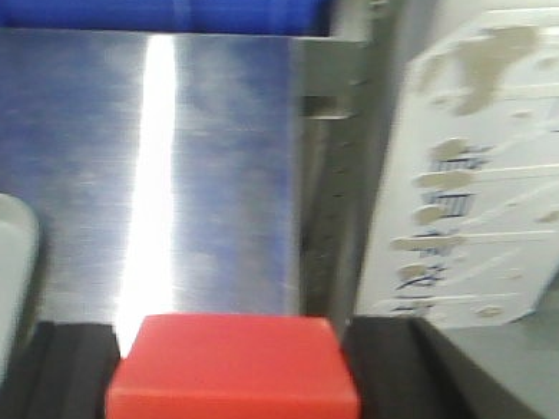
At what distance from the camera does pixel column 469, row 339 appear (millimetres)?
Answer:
About 1239mm.
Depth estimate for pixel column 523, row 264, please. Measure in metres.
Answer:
About 1.094m.
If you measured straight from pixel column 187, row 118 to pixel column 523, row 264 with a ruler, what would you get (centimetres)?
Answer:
About 79.0cm.
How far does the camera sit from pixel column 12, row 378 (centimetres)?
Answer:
About 9.5cm.
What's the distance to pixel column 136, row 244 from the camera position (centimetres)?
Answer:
About 38.5cm.
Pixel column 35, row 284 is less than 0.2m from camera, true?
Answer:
Nope.
